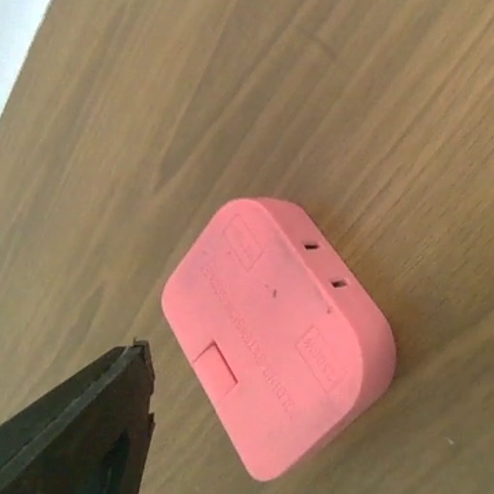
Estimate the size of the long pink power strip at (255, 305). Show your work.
Physical size ≈ 6.4 cm
Opposite edges: (203, 230), (341, 429)
Size in the image = √((341 - 203)² + (429 - 230)²) = 242 px
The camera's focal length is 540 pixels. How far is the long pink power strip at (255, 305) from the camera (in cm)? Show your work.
Depth = focal length × physical size / size in the image = 540 × 6.4 / 242 = 14.3 cm
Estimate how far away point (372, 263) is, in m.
0.141
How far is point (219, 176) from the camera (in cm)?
17.7
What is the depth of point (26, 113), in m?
0.262
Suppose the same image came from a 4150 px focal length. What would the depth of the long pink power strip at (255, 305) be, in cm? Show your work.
Depth = focal length × physical size / size in the image = 4150 × 6.4 / 242 = 109.8 cm
